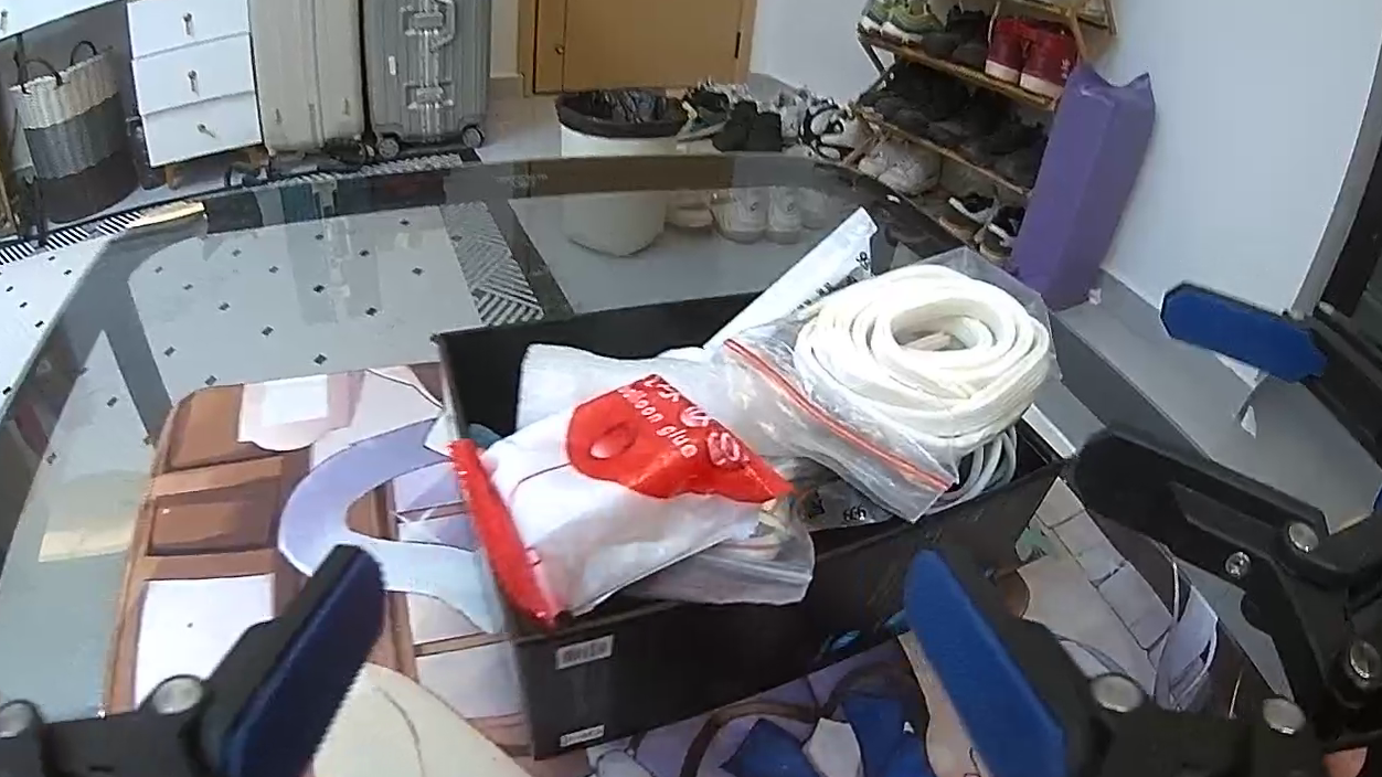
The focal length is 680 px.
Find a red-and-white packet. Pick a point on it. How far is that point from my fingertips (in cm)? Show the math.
Where the fingertips would meet: at (648, 536), depth ≈ 13.1 cm
Red-and-white packet: at (599, 495), depth ≈ 13.9 cm
Forward = object depth - fingertip depth = 13.9 - 13.1 = 0.8 cm
Right of the fingertips ≈ -1.0 cm
Down from the fingertips ≈ -0.7 cm
Total distance = √(forward² + right² + down²) = √(0.8² + (-1.0)² + (-0.7)²) = 1.5 cm
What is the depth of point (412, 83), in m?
1.648
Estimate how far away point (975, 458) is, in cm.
17.7
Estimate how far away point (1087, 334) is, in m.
1.289
